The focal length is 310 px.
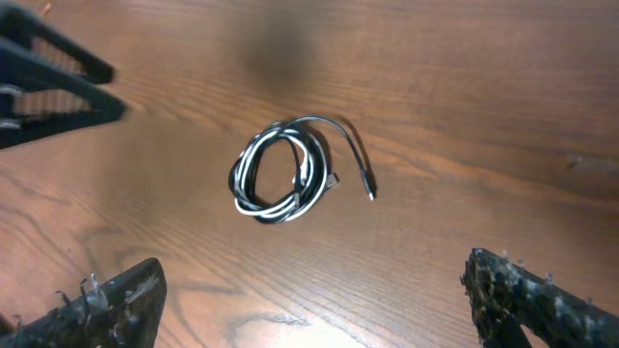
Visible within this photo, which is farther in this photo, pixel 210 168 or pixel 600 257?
pixel 210 168

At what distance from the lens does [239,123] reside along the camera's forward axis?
43.1 centimetres

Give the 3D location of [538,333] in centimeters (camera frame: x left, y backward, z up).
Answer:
(-5.0, -6.7, -3.5)

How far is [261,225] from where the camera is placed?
37.3cm

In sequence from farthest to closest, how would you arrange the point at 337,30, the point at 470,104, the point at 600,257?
the point at 337,30
the point at 470,104
the point at 600,257

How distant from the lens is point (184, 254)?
403mm

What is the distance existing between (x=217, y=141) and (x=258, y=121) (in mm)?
68

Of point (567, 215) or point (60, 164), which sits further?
point (60, 164)

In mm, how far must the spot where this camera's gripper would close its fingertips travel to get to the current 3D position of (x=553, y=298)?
60

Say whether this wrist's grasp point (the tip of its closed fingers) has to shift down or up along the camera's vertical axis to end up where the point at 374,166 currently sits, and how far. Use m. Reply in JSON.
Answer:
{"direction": "up", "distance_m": 0.041}

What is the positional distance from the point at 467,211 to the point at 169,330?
36.4 cm

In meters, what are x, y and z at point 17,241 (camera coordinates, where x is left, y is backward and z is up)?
(0.502, -0.541, -0.120)

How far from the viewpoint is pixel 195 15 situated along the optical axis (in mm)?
538

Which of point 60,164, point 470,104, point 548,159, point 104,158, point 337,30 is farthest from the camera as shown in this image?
point 60,164

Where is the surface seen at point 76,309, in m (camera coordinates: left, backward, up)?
(0.048, -0.064, -0.028)

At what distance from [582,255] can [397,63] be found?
25.8cm

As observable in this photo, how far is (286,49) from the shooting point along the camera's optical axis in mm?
439

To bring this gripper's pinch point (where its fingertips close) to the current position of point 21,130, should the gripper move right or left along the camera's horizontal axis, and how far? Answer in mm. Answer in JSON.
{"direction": "left", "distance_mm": 175}

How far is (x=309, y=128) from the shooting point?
1.270ft

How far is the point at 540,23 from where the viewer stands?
322 mm

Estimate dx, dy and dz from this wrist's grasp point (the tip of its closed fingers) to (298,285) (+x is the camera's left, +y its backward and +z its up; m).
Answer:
(0.009, -0.241, -0.087)

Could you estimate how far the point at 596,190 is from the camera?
26.5cm

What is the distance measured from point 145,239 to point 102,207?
114mm

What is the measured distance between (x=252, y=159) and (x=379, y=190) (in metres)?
0.159

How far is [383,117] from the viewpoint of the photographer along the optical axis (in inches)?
14.01

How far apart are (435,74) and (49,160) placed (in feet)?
2.183

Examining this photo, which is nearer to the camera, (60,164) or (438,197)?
(438,197)
